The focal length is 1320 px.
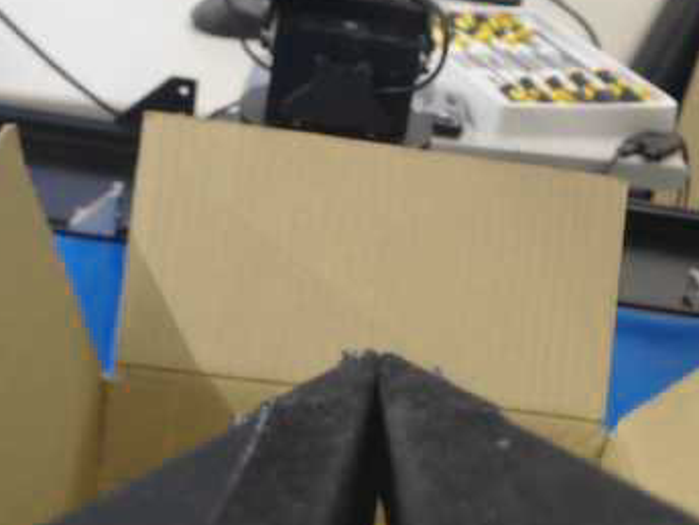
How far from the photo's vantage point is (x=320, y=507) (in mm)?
97

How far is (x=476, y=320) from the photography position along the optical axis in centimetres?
43.8

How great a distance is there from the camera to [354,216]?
1.426 ft

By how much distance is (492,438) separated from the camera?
0.390 ft

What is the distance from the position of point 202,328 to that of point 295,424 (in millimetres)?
325

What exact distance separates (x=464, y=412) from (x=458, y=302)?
1.024 ft

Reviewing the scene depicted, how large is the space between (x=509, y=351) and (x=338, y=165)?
3.29 inches

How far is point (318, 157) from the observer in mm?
433

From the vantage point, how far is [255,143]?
0.433 meters

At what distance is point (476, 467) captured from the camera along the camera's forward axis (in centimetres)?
10.9

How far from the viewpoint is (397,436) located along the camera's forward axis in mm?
118

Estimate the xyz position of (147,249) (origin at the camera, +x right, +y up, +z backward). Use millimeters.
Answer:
(-67, 4, -441)

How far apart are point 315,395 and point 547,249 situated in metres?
0.310

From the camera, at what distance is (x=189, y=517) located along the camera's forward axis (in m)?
0.102

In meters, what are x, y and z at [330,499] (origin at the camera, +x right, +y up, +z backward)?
(-0.001, -0.018, -0.099)

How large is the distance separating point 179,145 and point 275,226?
0.133 feet

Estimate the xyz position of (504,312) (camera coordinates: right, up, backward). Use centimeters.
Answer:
(5.2, -1.7, -43.8)
